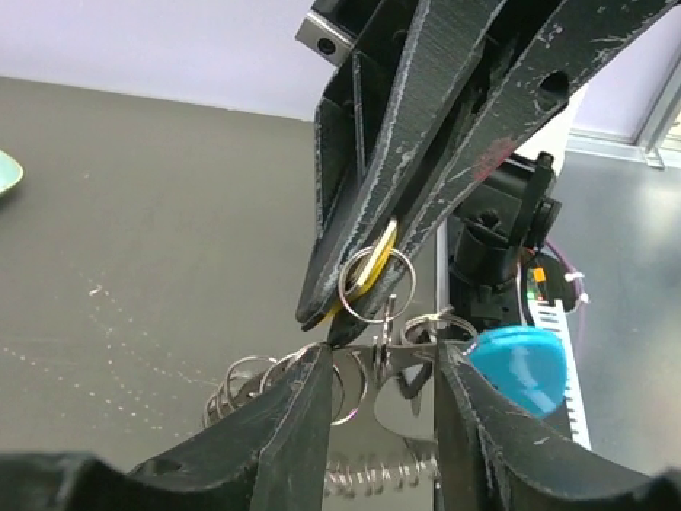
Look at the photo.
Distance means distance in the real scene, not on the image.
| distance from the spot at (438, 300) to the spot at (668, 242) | 30.6 centimeters. |
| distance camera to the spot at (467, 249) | 52.3 centimeters. |
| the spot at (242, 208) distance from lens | 62.0 centimeters. |
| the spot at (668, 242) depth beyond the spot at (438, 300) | 9.3 centimeters. |
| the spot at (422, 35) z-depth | 12.7 centimeters. |
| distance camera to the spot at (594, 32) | 12.6 centimeters. |
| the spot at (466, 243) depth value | 52.2 centimeters. |
